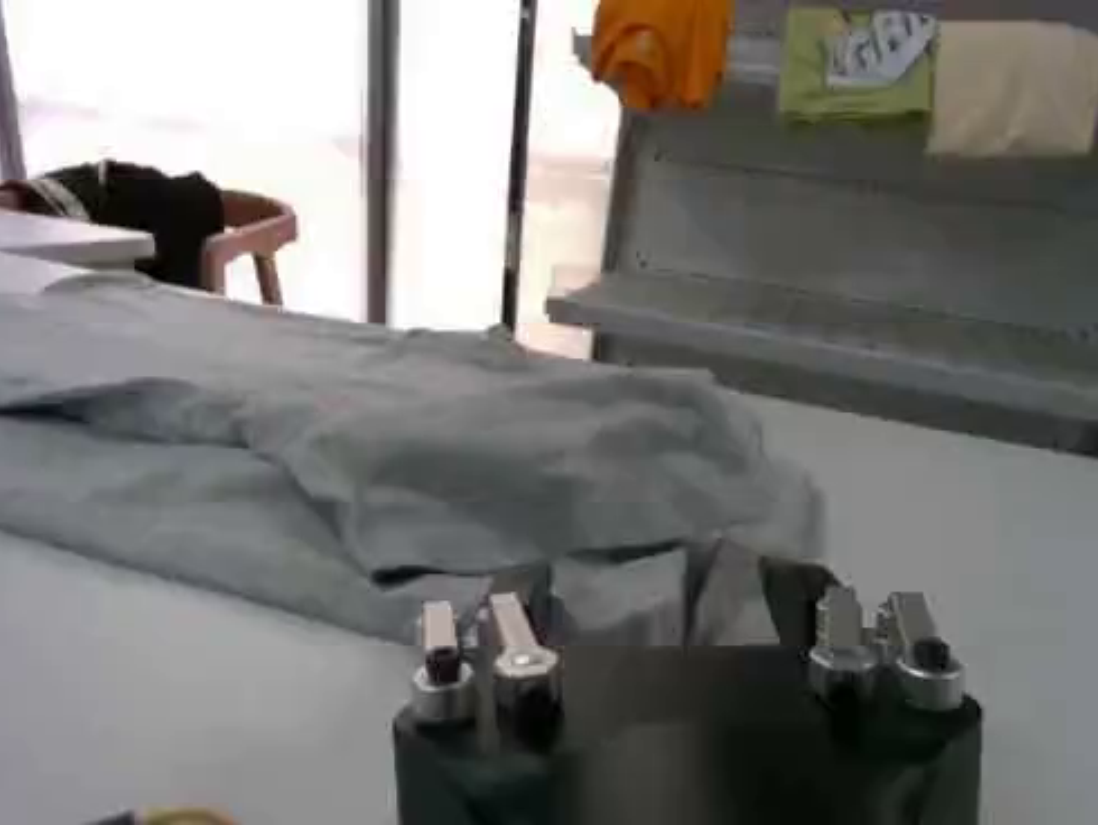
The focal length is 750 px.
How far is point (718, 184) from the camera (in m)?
1.368
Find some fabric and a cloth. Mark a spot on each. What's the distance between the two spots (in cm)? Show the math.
Fabric: at (659, 39), depth ≈ 96.0 cm
Cloth: at (1018, 70), depth ≈ 88.3 cm
Gap across the image ≈ 43.6 cm
Depth gap = 96.0 - 88.3 = 7.7 cm
Straight-line distance = √(gap across the image² + depth gap²) = √(43.6² + 7.7²) = 44.3 cm
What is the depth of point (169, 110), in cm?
194.2
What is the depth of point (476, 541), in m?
0.278
